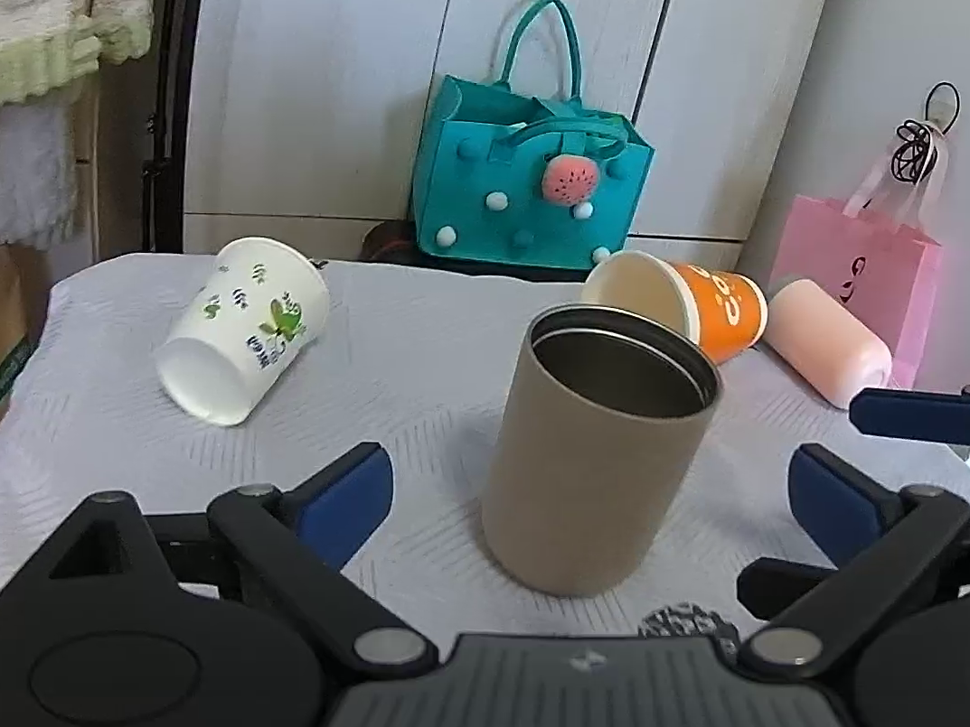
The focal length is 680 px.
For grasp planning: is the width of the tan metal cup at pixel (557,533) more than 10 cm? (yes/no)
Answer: No
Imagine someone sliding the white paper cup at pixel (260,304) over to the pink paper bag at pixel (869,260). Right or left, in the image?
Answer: Right
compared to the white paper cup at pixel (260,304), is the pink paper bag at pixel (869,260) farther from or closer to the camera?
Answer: Farther
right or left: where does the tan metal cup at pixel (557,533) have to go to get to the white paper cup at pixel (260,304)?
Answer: Left
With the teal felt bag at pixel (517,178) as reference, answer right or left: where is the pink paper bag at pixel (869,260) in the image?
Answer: Right
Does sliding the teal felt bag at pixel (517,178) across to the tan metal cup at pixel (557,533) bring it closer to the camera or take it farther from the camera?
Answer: Closer
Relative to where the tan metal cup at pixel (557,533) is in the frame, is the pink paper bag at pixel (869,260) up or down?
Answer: Up
